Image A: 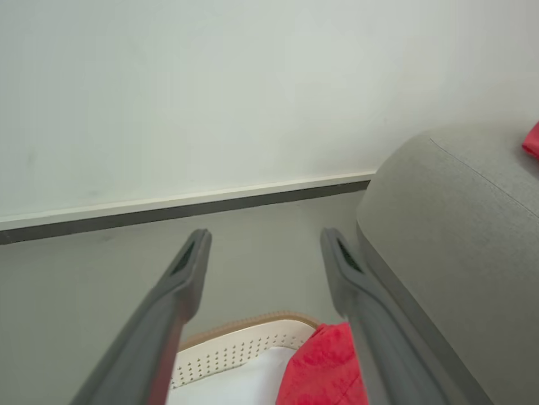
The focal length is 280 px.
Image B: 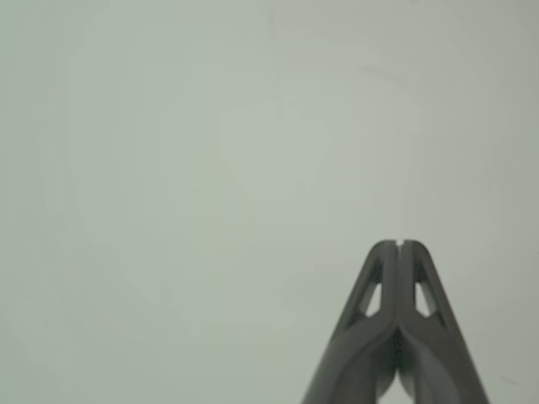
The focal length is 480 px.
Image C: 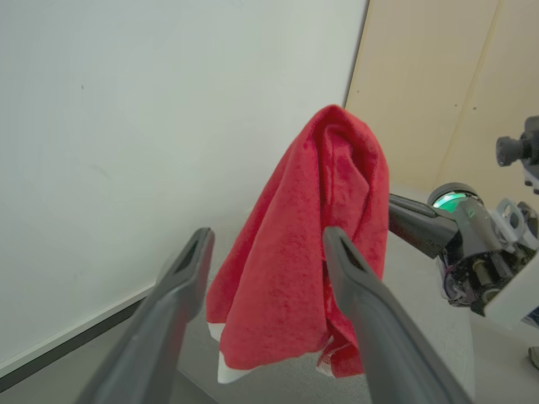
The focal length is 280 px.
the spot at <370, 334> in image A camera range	7cm
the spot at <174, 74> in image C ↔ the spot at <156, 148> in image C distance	18cm
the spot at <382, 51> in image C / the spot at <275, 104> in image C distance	56cm
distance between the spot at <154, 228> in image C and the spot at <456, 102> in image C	123cm
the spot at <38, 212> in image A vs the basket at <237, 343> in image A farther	the spot at <38, 212> in image A
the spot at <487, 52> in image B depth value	56cm
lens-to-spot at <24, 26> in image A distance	36cm
